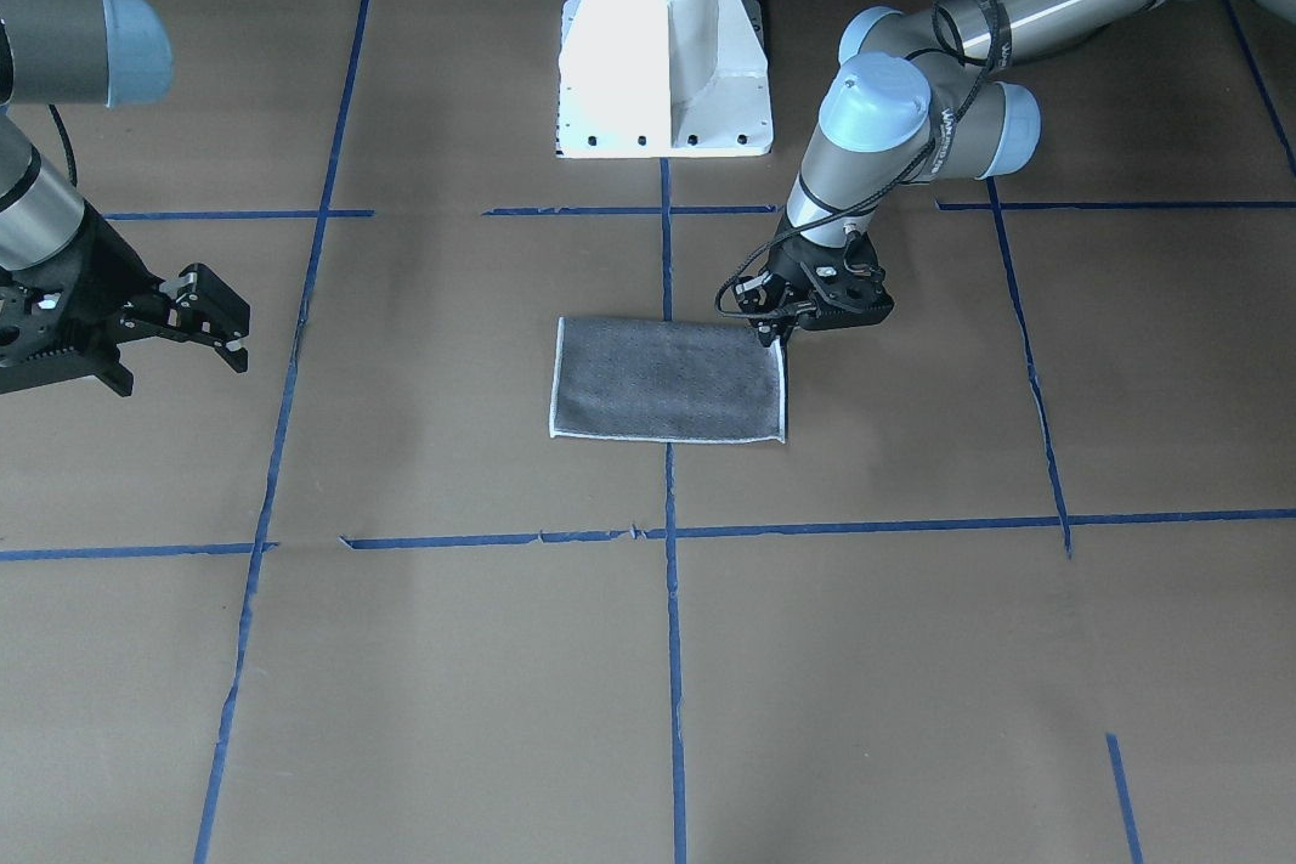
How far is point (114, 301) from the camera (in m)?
0.559
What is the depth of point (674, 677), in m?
0.778
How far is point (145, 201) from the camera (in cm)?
96.8
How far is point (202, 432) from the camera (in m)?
0.855
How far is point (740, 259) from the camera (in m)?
0.968
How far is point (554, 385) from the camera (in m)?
0.888
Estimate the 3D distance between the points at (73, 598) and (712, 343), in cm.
65.9
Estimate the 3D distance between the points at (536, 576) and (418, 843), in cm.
24.5
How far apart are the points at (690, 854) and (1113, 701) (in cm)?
41.2
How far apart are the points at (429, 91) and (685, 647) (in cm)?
76.6
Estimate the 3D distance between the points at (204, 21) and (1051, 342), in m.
1.132
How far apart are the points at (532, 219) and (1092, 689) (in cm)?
77.8
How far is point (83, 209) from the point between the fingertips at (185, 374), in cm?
16.2
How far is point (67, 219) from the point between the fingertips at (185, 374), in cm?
18.2
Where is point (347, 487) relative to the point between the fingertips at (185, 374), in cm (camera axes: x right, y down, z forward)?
5.4, 10.1, 16.7
